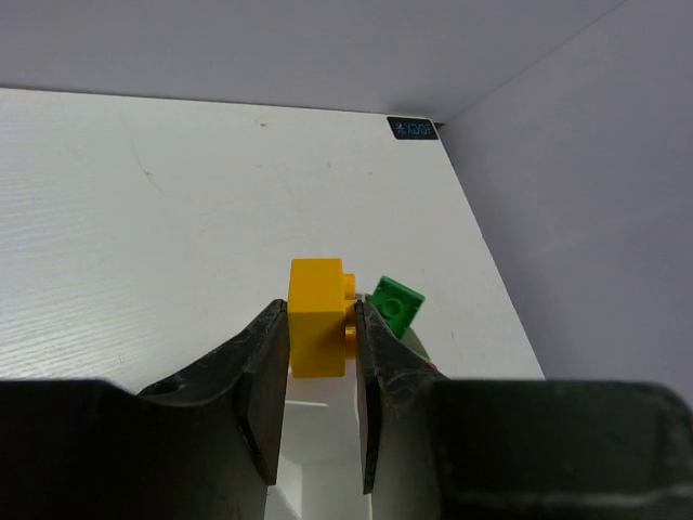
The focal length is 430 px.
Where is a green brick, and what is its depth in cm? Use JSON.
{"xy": [396, 303], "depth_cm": 27.8}
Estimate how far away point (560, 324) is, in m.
0.624
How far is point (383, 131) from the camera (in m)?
0.542
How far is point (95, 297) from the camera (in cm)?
26.8
